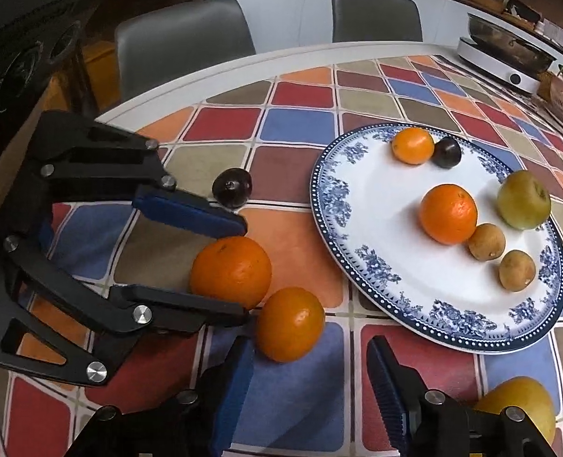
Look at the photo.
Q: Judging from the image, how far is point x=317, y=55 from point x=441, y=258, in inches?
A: 16.2 in
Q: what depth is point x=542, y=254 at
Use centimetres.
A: 15.4 cm
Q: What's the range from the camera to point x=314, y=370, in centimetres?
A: 12.6 cm
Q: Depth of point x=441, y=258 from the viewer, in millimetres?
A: 162 mm
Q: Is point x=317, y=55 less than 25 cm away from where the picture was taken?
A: no
